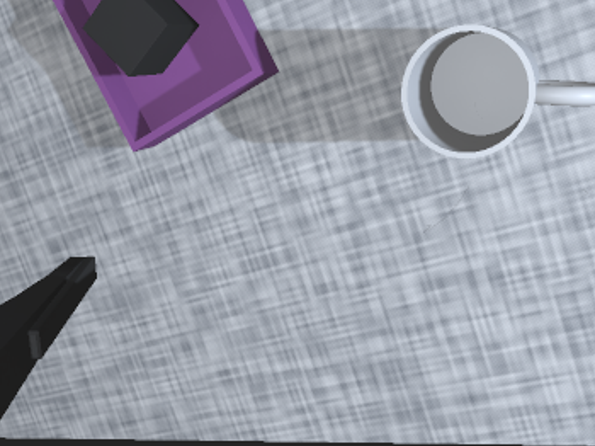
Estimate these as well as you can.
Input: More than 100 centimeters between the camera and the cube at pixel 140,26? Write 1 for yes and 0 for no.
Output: 0
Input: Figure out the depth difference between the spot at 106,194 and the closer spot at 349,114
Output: Close to 7.7 centimeters.
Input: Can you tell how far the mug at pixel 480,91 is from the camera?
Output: 43.4 centimeters, roughly.
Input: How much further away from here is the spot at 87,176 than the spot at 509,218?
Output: Roughly 9.7 centimeters.
